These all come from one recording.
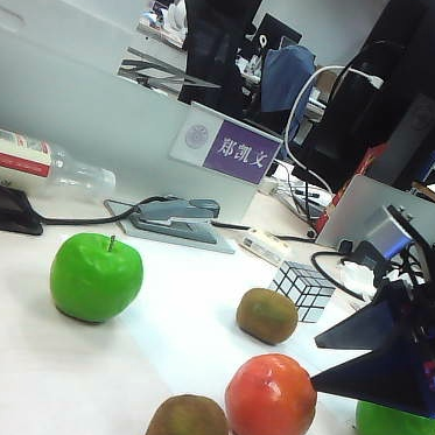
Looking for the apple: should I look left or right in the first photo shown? Left
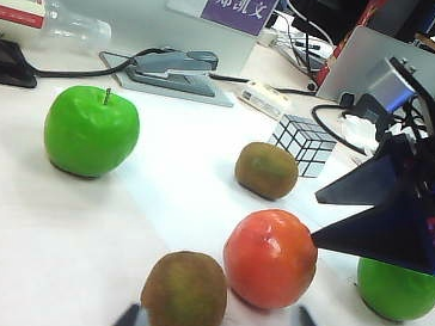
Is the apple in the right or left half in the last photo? Left
